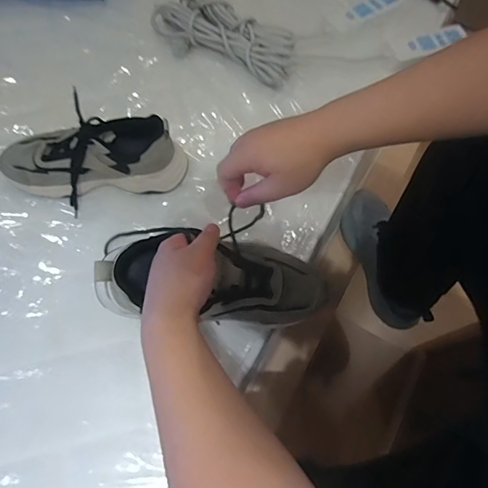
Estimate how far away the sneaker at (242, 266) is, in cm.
49.2
